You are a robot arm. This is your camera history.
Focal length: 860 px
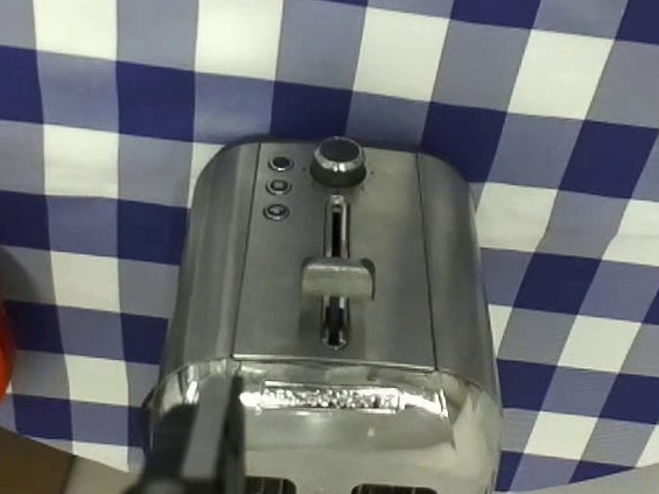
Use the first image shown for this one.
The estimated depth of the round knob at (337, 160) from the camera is 16.1 inches.
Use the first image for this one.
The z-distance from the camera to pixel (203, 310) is 14.3 inches.
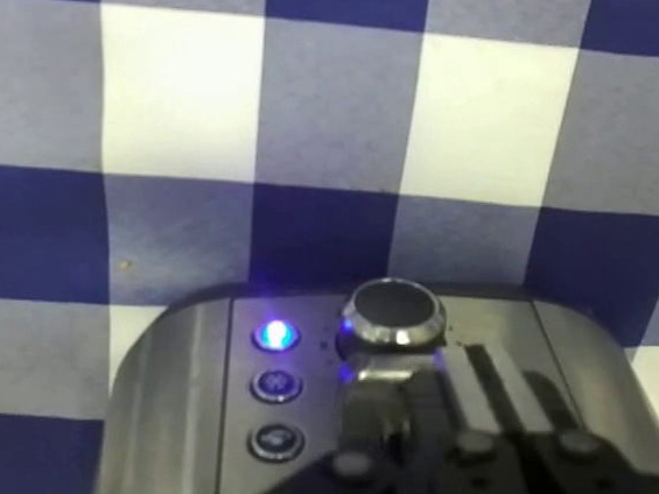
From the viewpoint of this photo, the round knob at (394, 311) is 8.0 inches away.
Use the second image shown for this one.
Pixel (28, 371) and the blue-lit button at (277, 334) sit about 3.8 inches from each other.
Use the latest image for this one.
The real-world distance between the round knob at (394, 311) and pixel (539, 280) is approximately 2.7 inches.
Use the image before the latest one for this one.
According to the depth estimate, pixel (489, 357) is 14.2 inches from the camera.
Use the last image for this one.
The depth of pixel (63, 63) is 8.8 inches.
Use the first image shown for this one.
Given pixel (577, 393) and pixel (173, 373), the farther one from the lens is pixel (577, 393).
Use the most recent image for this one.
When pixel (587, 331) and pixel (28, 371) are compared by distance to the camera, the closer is pixel (587, 331).
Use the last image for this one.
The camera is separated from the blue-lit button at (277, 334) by 8.4 inches.
